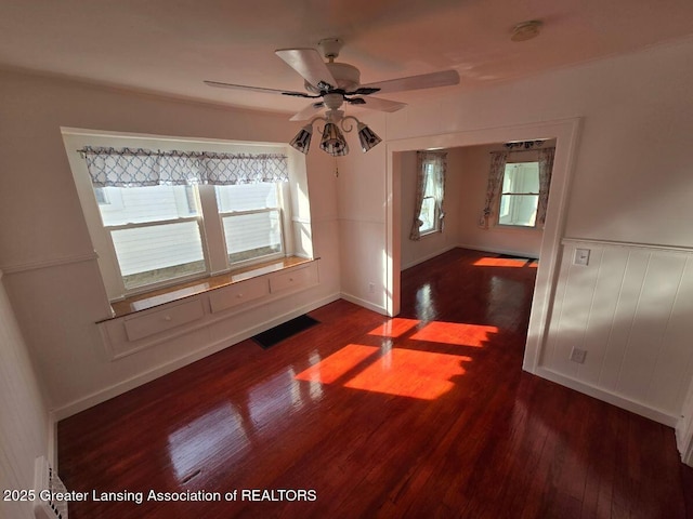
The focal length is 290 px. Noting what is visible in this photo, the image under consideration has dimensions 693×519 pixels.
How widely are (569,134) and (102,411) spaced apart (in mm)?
4058

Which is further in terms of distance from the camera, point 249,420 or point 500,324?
point 500,324

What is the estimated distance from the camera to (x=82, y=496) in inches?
65.9

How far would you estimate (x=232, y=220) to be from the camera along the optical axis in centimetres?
338

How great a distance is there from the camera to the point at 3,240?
1.86 metres

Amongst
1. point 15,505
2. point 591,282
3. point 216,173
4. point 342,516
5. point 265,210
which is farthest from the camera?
point 265,210

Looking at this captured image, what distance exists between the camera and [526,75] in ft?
6.76

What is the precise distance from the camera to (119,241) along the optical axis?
2.65 meters

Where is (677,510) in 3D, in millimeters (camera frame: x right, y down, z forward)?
(1730, 1317, 1515)

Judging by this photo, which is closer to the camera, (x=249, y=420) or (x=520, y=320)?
(x=249, y=420)

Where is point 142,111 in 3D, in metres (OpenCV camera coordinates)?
(-1.62, -1.18, 2.30)

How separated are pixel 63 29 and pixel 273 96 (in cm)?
138

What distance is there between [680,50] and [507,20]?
3.80 feet

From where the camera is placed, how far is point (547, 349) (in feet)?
8.04

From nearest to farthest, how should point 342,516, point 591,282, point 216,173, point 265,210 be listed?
1. point 342,516
2. point 591,282
3. point 216,173
4. point 265,210

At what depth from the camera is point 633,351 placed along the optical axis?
6.73 ft

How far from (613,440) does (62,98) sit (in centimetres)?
432

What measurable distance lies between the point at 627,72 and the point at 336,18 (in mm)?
1824

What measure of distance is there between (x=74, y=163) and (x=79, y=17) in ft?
5.30

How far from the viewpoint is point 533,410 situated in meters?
2.16

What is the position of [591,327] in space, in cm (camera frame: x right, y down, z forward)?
(186, 51, 220)

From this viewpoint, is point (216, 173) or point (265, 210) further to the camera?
point (265, 210)

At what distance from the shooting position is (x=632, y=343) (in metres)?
2.04
